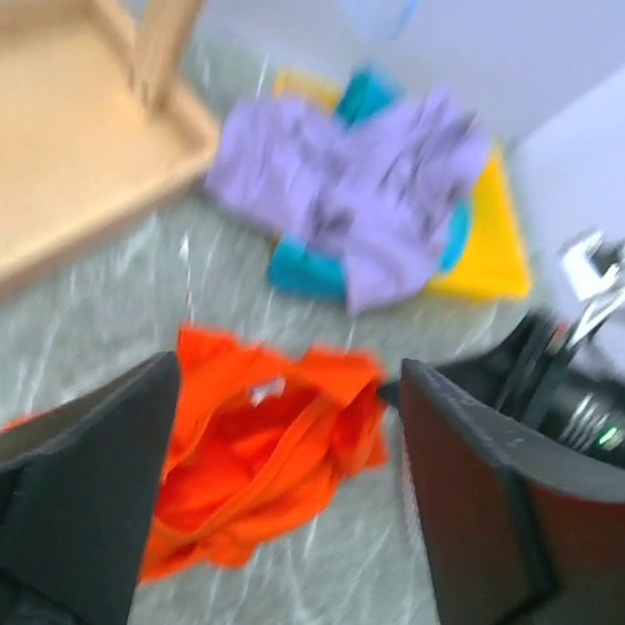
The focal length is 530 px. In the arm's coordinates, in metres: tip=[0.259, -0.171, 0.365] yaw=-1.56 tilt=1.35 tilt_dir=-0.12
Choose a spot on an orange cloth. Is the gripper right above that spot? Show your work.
Orange cloth: pixel (268, 433)
Spot straight below the gripper: (80, 481)
Offset right in the image: about 0.130 m
Offset up in the image: about 0.042 m
Image right, in the arm's axes = (cos(yaw), sin(yaw)) = (cos(-1.56), sin(-1.56)) = (0.011, -1.000)
Image up, in the arm's axes = (-sin(yaw), cos(yaw)) = (1.000, 0.011)
Move = offset right * image right + offset up * image up = 0.130 * (0.011, -1.000) + 0.042 * (1.000, 0.011) = (0.043, -0.130) m
Target = tip + move = (0.259, -0.171) + (0.043, -0.130) = (0.302, -0.301) m
Distance to move = sqrt(0.043^2 + (-0.130)^2) = 0.137 m
Lined up (within 0.02 m)? 0.137 >= 0.02, so no
